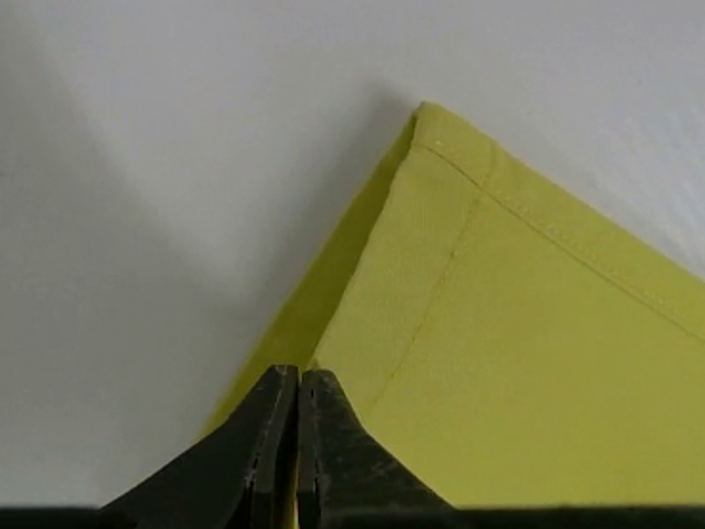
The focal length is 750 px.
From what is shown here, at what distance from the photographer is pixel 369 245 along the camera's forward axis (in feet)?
0.58

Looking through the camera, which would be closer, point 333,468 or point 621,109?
point 333,468

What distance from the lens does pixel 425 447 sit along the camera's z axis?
7.10 inches

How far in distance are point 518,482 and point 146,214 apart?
4.40 inches

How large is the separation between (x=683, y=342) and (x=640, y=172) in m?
0.04

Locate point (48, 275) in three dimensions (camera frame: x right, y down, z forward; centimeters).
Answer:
(-7.2, 0.3, 17.4)

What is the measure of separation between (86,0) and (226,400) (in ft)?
0.32

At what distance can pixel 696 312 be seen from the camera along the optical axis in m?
0.19

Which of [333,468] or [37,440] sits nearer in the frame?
[333,468]

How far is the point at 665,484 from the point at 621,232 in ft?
0.22

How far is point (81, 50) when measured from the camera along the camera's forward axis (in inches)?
6.69

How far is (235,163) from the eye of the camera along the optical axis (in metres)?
0.18

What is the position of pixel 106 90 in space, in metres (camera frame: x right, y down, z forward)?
(-0.057, -0.040, 0.172)

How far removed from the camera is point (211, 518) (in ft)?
0.24

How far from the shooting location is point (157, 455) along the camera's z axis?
0.18 m

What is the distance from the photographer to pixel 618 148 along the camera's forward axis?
189 mm

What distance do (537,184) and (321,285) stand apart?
5.7cm

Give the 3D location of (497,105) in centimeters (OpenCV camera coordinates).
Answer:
(3.5, -3.8, 18.3)

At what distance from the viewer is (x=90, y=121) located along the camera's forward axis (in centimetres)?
17.2

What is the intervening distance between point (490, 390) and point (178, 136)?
96 mm
